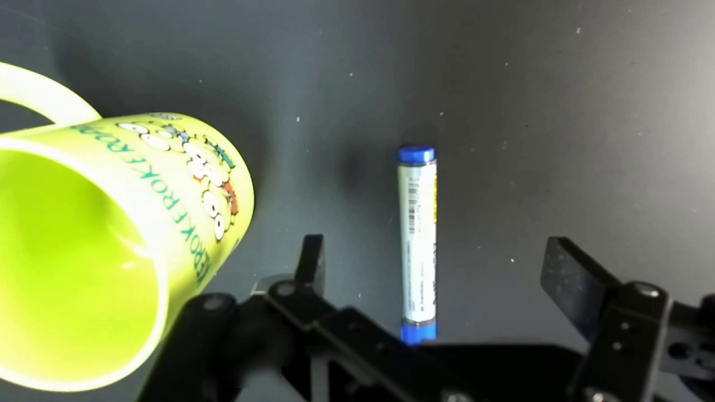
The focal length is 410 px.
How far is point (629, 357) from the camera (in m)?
0.08
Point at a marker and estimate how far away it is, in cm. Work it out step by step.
Pixel: (418, 240)
Endpoints: (401, 245), (436, 245)
Size in pixels = 436 - 401 = 35 px
Actual size ≈ 1.7 cm
Depth = focal length * actual size / size in pixels = 410 * 1.7 / 35 = 19.9 cm
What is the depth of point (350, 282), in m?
0.23
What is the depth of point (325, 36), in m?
0.19
